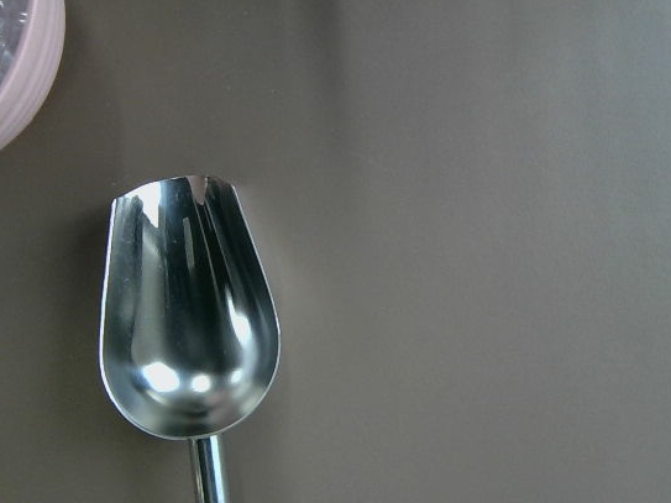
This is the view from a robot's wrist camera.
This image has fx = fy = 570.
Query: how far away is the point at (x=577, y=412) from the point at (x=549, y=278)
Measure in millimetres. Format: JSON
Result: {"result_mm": 84}
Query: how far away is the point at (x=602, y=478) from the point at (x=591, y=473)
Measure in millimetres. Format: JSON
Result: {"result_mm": 8}
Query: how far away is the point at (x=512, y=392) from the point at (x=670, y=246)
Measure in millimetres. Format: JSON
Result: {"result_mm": 131}
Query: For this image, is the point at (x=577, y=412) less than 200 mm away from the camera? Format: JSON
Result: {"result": false}
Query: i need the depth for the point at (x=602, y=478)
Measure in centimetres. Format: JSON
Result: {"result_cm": 34.7}
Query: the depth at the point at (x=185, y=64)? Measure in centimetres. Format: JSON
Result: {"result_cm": 34.1}
